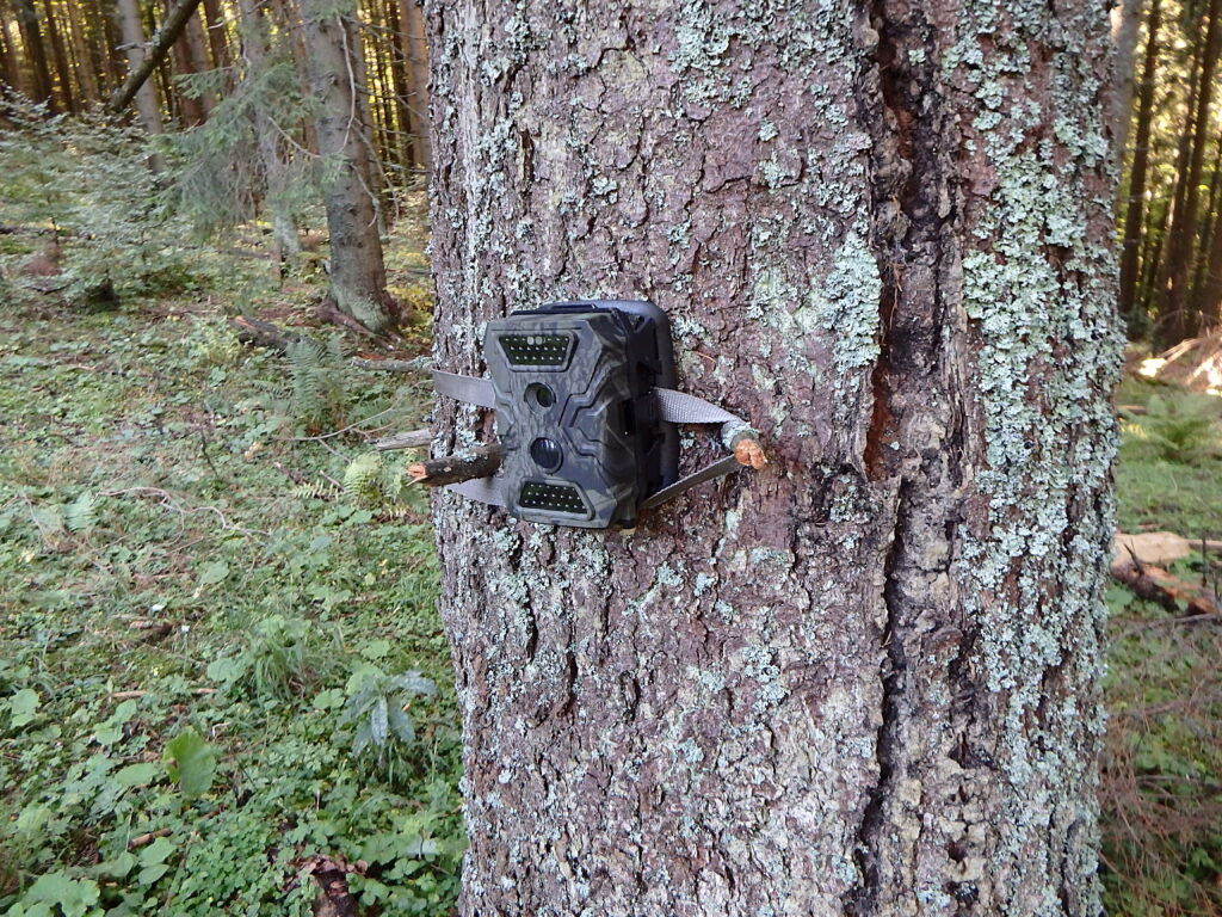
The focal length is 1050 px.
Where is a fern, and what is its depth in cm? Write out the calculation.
Position in the image: (316, 382)
Edge pixels: (310, 339), (322, 425)
Span in the image = sqrt((322 - 310)^2 + (425 - 339)^2) = 87 px
Physical span: about 36.0 cm
Depth = focal length * physical span / span in the image = 1050 * 36.0 / 87 = 434.5 cm
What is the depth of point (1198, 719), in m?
2.096
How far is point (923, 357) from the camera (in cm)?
96.3
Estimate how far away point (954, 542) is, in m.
0.987
